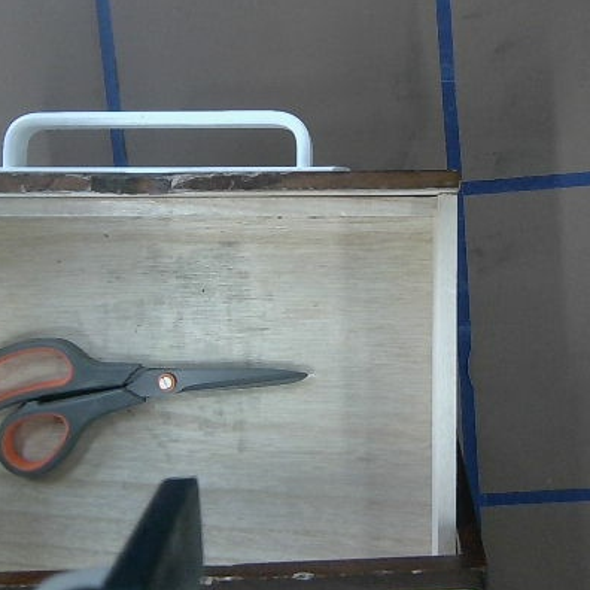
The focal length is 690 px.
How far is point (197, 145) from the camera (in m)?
0.508
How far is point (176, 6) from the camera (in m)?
0.496
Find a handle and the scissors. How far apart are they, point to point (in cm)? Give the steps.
Handle: at (39, 368), depth ≈ 40.1 cm
Scissors: at (61, 388), depth ≈ 39.5 cm
Difference across the image ≈ 1.9 cm
Depth difference = 40.1 - 39.5 = 0.6 cm
Straight-line distance = √(difference across the image² + depth difference²) = √(1.9² + 0.6²) = 2.0 cm
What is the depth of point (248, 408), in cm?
40.1
